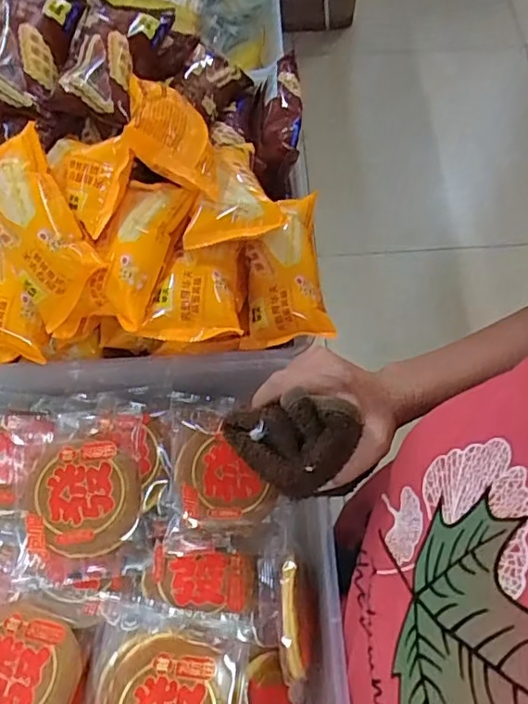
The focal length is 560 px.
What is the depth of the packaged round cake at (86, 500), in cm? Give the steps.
Edges: (78, 412), (78, 587)
Physical size ≈ 11.6 cm
Size in pixels = 587 − 412 = 175 px
Distance from the camera = focal length × physical size ÷ size in pixels = 560 × 11.6 ÷ 175 = 37.1 cm
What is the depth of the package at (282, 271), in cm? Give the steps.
Edges: (280, 201), (301, 336)
Physical size ≈ 9.7 cm
Size in pixels = √((301 − 280)² + (336 − 201)²) = 137 px
Distance from the camera = focal length × physical size ÷ size in pixels = 560 × 9.7 ÷ 137 = 39.6 cm
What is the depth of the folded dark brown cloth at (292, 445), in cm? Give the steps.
Edges: (221, 430), (362, 430)
Physical size ≈ 7.9 cm
Size in pixels = 362 − 221 = 141 px
Distance from the camera = focal length × physical size ÷ size in pixels = 560 × 7.9 ÷ 141 = 31.4 cm
